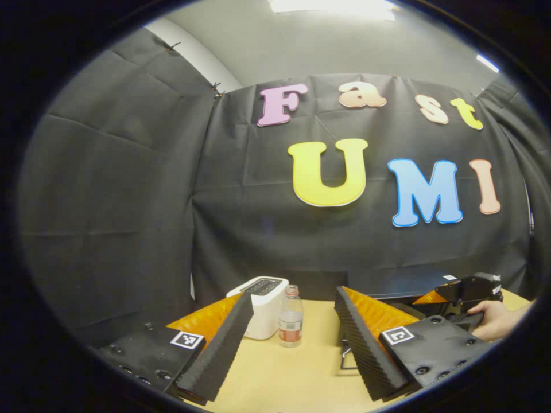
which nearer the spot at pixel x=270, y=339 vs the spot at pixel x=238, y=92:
The spot at pixel x=270, y=339.
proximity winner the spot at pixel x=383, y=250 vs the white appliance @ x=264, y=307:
The white appliance @ x=264, y=307.
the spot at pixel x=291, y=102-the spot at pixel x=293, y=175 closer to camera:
The spot at pixel x=293, y=175.
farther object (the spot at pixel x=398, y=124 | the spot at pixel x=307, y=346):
The spot at pixel x=398, y=124.
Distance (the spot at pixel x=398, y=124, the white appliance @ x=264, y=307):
103.4 centimeters.
